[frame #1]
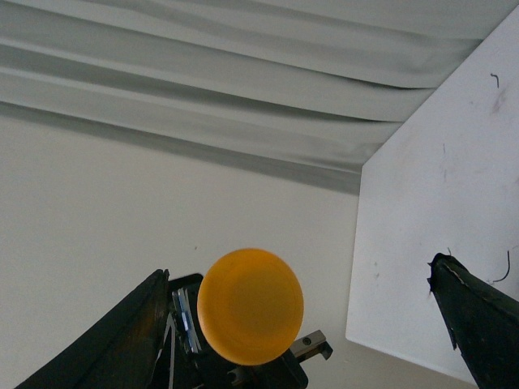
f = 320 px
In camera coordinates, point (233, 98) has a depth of 0.684 m.
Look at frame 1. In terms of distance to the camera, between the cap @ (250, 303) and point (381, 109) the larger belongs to point (381, 109).
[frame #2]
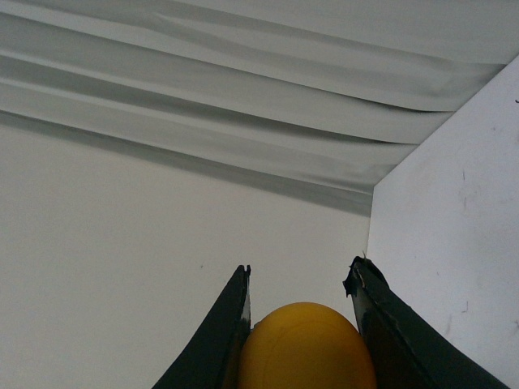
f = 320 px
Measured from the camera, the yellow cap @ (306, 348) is 0.077 m away.
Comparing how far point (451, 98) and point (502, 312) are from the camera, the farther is point (451, 98).
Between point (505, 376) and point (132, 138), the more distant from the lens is point (132, 138).
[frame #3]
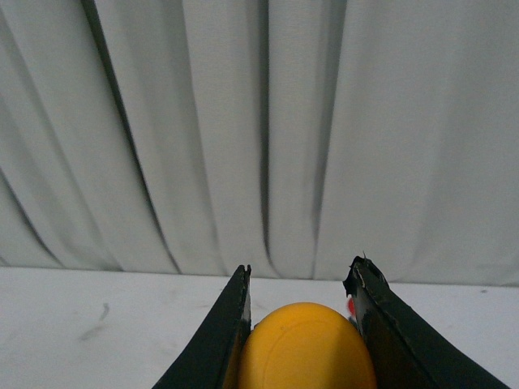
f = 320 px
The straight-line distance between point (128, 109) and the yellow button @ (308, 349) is 0.377 m.
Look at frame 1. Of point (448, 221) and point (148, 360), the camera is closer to point (148, 360).
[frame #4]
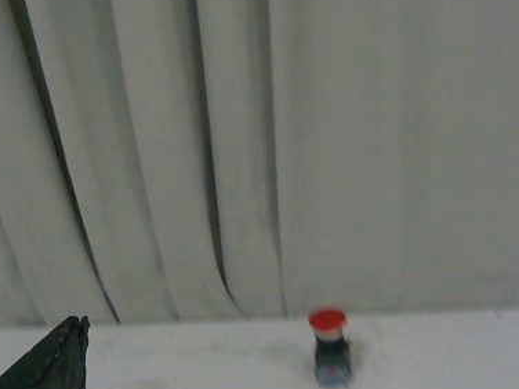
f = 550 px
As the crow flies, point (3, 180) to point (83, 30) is 0.199 m.
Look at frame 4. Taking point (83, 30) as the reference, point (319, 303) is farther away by 0.099 m.
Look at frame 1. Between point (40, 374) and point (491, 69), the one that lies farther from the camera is point (491, 69).
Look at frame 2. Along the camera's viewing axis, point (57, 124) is 0.927 m out.
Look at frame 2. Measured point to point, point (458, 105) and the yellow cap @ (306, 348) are 0.635 m apart.
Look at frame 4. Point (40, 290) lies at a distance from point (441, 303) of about 0.493 m.
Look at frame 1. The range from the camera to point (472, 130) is 0.486 m.
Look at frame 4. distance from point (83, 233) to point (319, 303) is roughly 0.302 m
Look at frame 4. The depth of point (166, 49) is 0.552 m.
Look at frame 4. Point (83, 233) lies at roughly 0.675 m from the camera.
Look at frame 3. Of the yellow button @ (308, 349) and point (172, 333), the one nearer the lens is the yellow button @ (308, 349).
